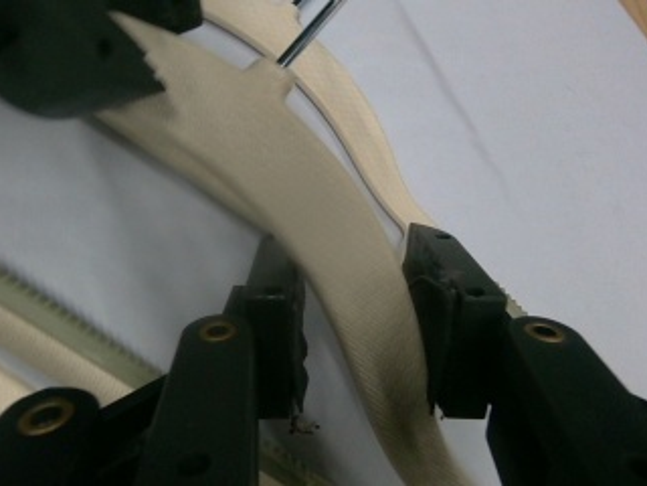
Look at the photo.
- distance from camera to the spot at pixel x=239, y=43? (Unit: mm) Leave out the unit.
= 135
- Nearer to camera: the spot at pixel x=23, y=314, or the spot at pixel x=512, y=278?
= spot at pixel x=23, y=314
- Determine whether the spot at pixel x=282, y=181 is positioned farther from the camera than the spot at pixel x=160, y=260. (yes/no)
= no
- Looking at this photo, what's the depth of the spot at pixel x=290, y=229? (Unit: mm) Leave out the unit.
= 68
